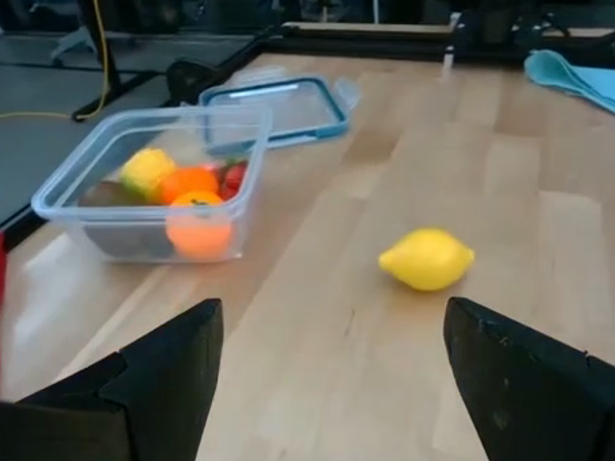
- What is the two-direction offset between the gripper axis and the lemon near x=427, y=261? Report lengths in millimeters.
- The gripper should go 83 millimeters right and 52 millimeters down.
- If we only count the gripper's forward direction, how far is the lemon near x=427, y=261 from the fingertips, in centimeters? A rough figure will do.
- 17 centimeters or so.
